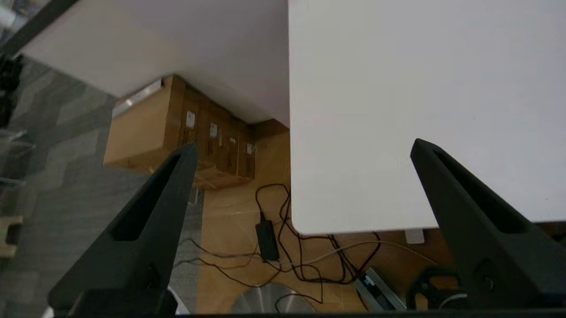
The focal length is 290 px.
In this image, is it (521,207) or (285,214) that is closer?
(521,207)

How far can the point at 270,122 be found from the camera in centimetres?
160.5

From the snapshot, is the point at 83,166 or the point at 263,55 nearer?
the point at 263,55

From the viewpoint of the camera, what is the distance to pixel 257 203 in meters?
1.494

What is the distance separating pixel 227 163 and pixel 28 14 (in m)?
0.857

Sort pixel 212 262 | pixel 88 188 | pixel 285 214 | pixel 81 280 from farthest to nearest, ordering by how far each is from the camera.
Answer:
pixel 88 188
pixel 212 262
pixel 285 214
pixel 81 280

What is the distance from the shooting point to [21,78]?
4.586 metres

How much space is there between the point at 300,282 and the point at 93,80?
122.1cm

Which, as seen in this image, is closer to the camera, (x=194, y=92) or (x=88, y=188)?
(x=194, y=92)

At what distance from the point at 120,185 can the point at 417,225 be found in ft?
7.919

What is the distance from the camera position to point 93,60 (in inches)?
41.26

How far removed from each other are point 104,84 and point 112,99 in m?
1.855

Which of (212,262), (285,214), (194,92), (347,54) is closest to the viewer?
(347,54)

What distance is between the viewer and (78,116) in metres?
3.071

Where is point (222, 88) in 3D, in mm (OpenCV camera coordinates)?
(-283, -326, 1243)

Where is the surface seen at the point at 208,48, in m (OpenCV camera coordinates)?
(-0.252, -0.368, 0.916)

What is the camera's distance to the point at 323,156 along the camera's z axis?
1.758 feet

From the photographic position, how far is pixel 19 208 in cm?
319.7

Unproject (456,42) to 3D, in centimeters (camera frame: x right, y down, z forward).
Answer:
(28.1, -20.1, 46.9)

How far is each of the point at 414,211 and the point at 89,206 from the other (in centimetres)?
278.6

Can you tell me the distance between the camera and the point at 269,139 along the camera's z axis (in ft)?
5.169

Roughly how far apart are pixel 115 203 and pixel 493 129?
249.6 cm
